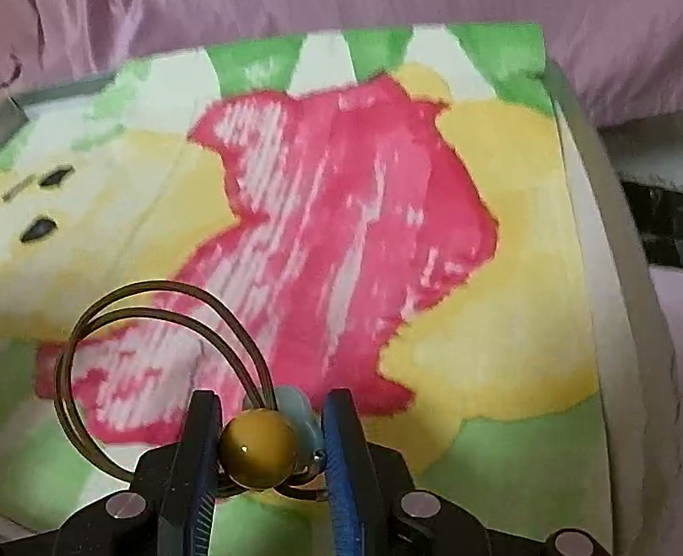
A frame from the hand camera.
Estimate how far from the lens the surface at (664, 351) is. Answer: 11.2 cm
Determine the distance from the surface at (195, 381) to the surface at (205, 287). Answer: 4.3 cm
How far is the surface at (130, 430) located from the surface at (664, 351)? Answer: 15.5 cm
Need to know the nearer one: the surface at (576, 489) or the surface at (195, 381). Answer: the surface at (576, 489)
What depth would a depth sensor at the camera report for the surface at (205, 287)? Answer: 18.9 cm
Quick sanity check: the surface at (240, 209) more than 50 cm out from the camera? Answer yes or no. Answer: no
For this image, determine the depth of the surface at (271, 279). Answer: 18.9 cm
